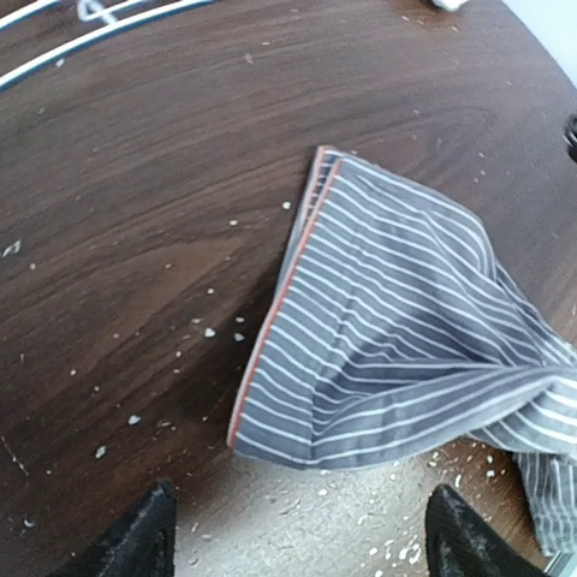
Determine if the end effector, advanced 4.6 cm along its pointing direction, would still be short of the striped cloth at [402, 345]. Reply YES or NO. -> YES.
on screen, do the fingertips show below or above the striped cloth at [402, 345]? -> Below.
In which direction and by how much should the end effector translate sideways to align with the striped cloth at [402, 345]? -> 4.5 cm right.
